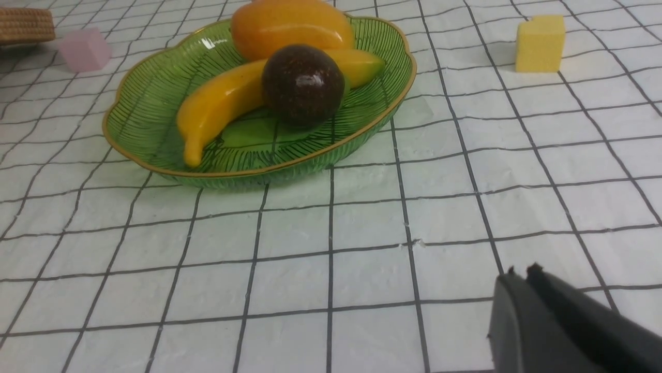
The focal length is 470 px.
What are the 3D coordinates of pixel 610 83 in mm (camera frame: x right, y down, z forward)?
(214, -89, 376)

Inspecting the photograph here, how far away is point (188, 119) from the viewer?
1.165ft

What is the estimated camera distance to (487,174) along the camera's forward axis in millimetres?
318

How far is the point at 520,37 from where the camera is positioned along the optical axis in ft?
1.273

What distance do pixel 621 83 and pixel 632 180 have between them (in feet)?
0.382

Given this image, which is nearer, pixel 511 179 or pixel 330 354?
pixel 330 354

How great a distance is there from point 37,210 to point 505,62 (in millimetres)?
405

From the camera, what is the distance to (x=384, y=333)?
24.5 cm

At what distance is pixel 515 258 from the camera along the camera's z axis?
0.872ft

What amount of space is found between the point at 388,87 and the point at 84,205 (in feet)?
0.828

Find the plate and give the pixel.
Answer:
(154, 114)

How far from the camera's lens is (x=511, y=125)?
0.355m

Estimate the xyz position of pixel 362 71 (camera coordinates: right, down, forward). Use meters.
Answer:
(0.018, -0.103, 0.391)

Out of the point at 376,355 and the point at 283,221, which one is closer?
the point at 376,355

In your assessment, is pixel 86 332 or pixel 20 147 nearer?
pixel 86 332

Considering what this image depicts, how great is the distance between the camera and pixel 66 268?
312 mm

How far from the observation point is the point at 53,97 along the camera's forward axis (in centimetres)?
49.5

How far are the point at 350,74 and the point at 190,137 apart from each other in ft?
0.452
